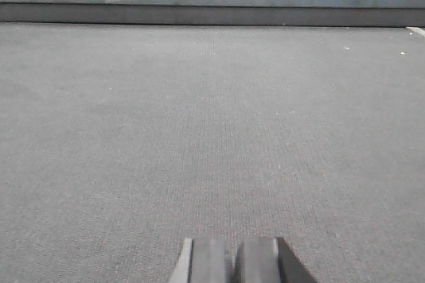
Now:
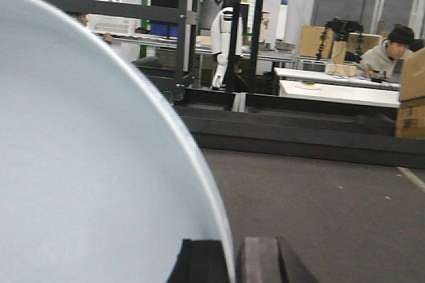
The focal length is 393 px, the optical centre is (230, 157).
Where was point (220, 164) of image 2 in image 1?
[201, 38]
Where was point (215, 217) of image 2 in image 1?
moved
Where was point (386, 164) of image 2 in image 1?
[395, 25]
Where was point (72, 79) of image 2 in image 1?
out of view
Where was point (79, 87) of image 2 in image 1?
out of view
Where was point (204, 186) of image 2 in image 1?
moved
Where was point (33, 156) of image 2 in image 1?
out of view
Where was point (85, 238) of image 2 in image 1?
out of view
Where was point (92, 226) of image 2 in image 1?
out of view
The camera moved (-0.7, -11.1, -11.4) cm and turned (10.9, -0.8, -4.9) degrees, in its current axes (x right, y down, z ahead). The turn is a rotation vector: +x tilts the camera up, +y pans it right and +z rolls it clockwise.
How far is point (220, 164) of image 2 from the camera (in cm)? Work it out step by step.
Same point in image 1: (201, 38)
Lens distortion: small
Without the rotation = (201, 38) rotated by (-10.9, 0.8, 4.9) degrees = (214, 114)
Disparity in y = 114 - 164 = -50 px
Pixels from centre = 114 - 157 = -43 px
Depth = (focal length * move down - pixels from centre * move ahead) / disparity = (393 * (-11.1) - (-43) * (-11.4)) / (-50) = (-4362.3 - 490.2) / (-50) = -4852.5 / (-50) = 97.0 cm
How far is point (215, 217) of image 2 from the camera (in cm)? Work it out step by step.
Same point in image 1: it moved, so can't triangulate
Estimated depth ≈ 10.7 cm
